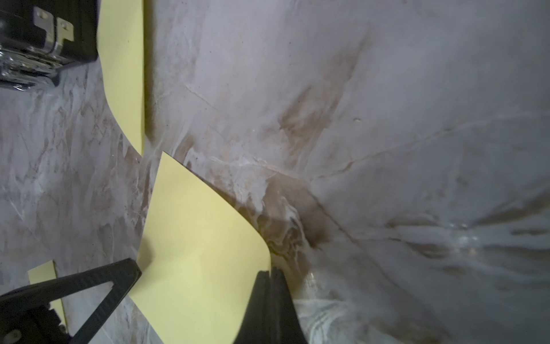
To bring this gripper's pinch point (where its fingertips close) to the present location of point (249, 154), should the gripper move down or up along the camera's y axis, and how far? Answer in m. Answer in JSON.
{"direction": "up", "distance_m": 0.060}

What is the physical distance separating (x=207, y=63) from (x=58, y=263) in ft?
1.180

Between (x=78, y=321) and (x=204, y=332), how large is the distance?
0.817ft

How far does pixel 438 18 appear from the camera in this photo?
0.250ft

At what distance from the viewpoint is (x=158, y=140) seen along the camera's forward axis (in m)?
0.159

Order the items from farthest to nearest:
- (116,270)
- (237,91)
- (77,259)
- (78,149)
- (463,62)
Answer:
(77,259) > (78,149) > (116,270) > (237,91) > (463,62)

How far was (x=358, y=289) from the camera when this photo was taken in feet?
0.315

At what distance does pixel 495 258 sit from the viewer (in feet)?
0.239

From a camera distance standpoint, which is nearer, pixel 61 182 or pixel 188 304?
pixel 188 304

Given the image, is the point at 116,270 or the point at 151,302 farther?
the point at 151,302

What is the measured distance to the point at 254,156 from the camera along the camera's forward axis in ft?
0.389

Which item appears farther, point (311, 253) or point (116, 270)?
point (116, 270)

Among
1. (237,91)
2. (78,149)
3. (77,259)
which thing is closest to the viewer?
(237,91)

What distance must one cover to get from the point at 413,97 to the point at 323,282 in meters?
0.094

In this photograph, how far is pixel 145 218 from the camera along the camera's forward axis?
0.175 m

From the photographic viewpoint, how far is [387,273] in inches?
3.53

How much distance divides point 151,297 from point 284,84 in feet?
0.675

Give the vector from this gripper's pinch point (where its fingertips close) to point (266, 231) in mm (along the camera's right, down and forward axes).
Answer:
(-3, -16, 23)

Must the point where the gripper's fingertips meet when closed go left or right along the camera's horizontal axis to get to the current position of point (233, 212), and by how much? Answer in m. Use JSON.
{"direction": "left", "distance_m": 0.026}

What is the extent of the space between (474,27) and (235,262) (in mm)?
157

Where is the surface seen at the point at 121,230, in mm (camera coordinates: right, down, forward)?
(-153, 57, 196)

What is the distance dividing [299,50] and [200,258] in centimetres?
14.5

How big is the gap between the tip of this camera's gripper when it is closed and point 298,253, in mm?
22

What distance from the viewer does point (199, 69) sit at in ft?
0.440

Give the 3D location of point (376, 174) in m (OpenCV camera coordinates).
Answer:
(0.049, 0.002, 0.090)

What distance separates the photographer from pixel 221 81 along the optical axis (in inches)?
4.98

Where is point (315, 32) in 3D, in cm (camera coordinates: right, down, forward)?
(2.2, -6.5, 9.8)
